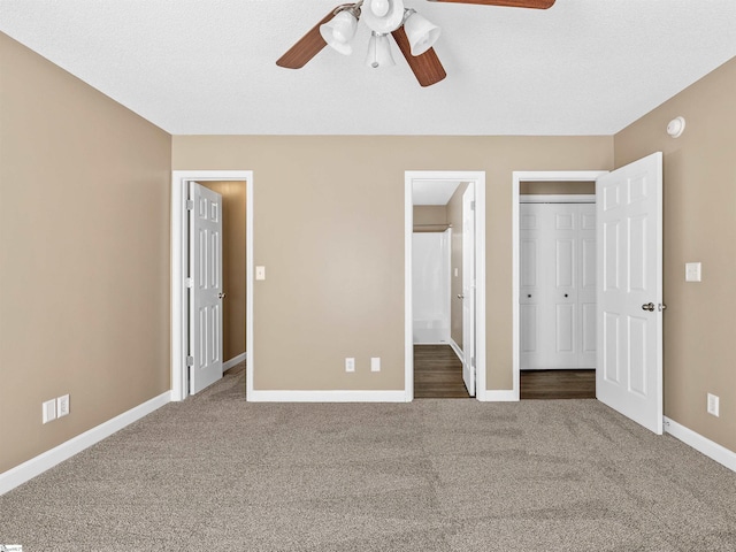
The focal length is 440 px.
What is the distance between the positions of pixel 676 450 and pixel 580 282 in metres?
2.73

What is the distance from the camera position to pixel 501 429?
10.5 feet

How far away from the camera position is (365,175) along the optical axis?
3.99 m

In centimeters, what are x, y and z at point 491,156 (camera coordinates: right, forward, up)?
(112, 399, 108)

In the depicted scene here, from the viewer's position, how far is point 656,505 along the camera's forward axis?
84.4 inches

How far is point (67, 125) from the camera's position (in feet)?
9.05

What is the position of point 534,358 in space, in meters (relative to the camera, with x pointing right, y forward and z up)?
(1.98, 5.27, -0.98)

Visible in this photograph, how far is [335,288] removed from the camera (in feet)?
13.1

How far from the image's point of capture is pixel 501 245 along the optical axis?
399cm

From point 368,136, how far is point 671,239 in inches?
99.4

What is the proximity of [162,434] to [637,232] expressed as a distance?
378cm

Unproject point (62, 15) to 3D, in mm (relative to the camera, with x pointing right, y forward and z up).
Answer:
(-1496, 2162, 1276)

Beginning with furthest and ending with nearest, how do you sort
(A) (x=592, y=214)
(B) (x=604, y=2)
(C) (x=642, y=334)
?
(A) (x=592, y=214), (C) (x=642, y=334), (B) (x=604, y=2)

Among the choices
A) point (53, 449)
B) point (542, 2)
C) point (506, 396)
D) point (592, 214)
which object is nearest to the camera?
point (542, 2)

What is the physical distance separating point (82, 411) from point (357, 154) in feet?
9.44

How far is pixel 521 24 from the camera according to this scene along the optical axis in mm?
2236

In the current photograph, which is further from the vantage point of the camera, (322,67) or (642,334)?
(642,334)

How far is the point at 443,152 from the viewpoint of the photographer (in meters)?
3.99

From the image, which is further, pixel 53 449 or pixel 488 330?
pixel 488 330

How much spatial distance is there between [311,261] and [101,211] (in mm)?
1659

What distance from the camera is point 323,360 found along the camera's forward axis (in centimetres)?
399

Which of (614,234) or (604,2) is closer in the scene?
(604,2)

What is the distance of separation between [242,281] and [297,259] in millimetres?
1880
